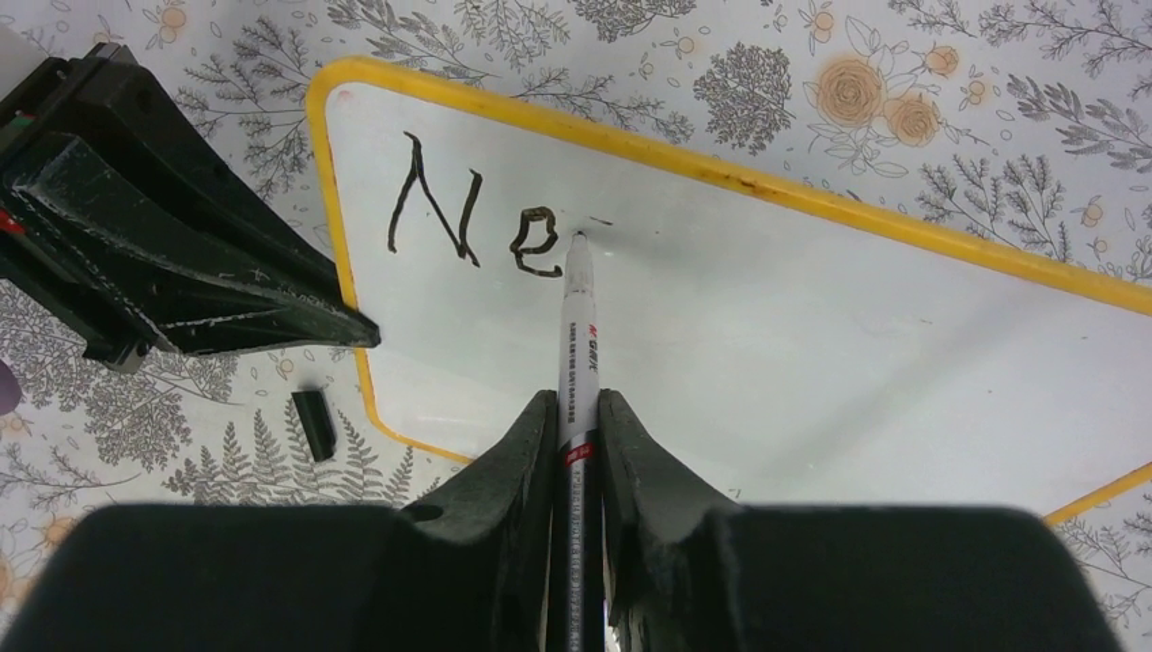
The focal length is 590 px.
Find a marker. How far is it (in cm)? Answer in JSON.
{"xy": [578, 550], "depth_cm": 10.5}
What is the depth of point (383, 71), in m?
0.161
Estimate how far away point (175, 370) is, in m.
0.334
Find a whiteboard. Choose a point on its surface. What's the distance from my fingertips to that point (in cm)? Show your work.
Where the fingertips would meet: at (578, 405), depth ≈ 14.9 cm
Whiteboard: at (849, 370), depth ≈ 20.1 cm
Forward = object depth − fingertip depth = 20.1 − 14.9 = 5.2 cm
Right of the fingertips ≈ 9.3 cm
Down from the fingertips ≈ -0.5 cm
Distance = √(forward² + right² + down²) = √(5.2² + 9.3² + (-0.5)²) = 10.7 cm
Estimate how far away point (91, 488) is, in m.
0.335
